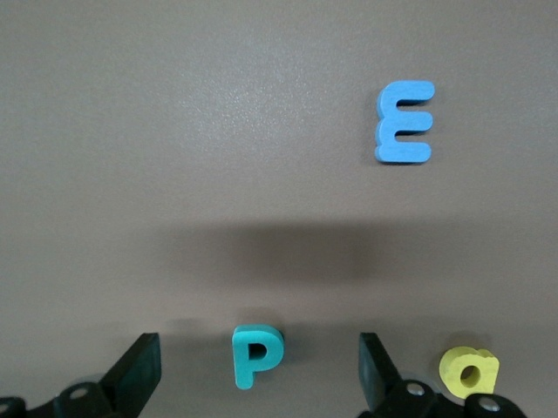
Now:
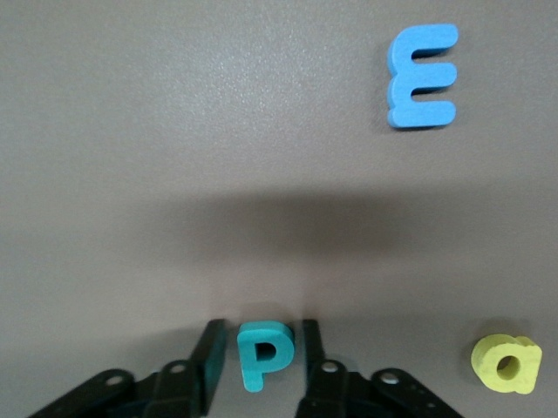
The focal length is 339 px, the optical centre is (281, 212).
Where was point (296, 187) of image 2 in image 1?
[294, 207]
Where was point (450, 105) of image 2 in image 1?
[426, 146]
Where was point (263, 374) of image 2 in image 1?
[254, 373]
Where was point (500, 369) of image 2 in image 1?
[463, 378]
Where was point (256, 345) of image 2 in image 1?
[249, 345]
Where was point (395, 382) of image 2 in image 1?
on the gripper
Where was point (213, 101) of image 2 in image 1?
[227, 128]
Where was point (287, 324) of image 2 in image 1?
[278, 328]
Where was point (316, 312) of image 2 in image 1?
[304, 318]
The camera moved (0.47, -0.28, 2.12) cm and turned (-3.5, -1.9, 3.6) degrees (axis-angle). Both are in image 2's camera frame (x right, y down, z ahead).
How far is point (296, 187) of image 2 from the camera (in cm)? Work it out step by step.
In image 1: (294, 207)
Lens distortion: small
Corrected for the turn = (294, 207) rotated by (3.5, 1.9, -3.6) degrees = (304, 185)
Shift in x = 304 − 296 = 8 px, too small to triangulate
Depth ≈ 14.2 cm
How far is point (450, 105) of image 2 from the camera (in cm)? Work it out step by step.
In image 1: (426, 146)
Lens distortion: small
Corrected for the turn = (426, 146) rotated by (3.5, 1.9, -3.6) degrees = (437, 113)
Shift in x = 437 − 450 = -13 px
Pixels from centre = 437 − 281 = 156 px
Depth = (focal length × move right − pixels from centre × move ahead) ÷ shift = (339 × 0.47 − 156 × 2.12) ÷ (-13) = (159.33 − 330.72) ÷ (-13) = -171.39 ÷ (-13) = 13.2 cm
